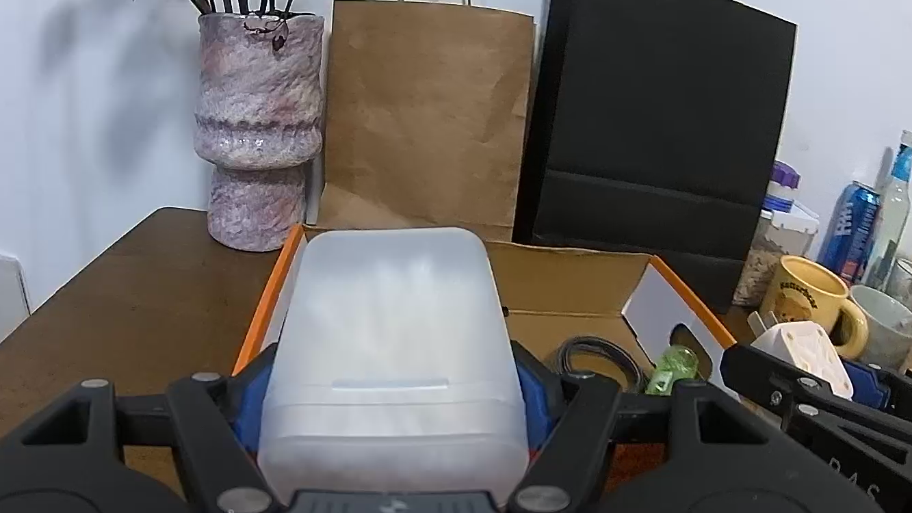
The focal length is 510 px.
[request] If I add a logo on one half, which half keeps it off the vase, left or right?
Options: left | right
[reply] right
[request] To push the vase off the nearer of the photo's left and right edges, which side of it do I poke, left or right?
Options: left | right
[reply] right
